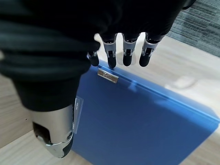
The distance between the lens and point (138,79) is 16 centimetres.
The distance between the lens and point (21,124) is 32 centimetres.
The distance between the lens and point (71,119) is 9 centimetres.
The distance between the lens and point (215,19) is 45 centimetres.
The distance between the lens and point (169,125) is 15 centimetres.
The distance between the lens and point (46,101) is 6 centimetres.
